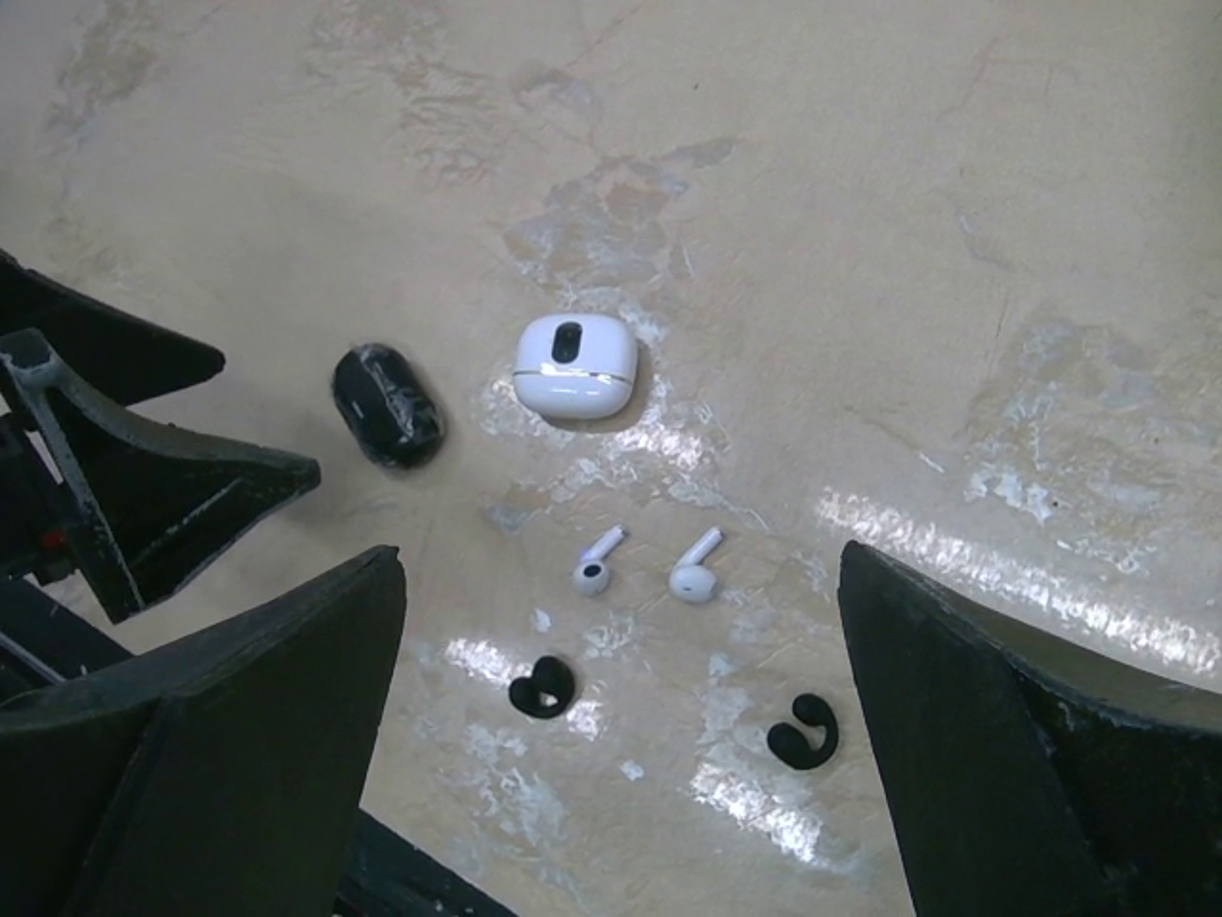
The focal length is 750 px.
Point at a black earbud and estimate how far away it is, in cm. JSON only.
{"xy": [545, 692], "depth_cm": 30.0}
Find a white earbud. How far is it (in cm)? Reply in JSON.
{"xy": [694, 583], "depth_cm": 28.9}
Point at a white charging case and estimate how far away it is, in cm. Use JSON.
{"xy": [575, 371], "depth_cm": 31.0}
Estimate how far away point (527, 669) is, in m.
0.314
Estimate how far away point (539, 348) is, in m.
0.318
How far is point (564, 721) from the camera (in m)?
0.305
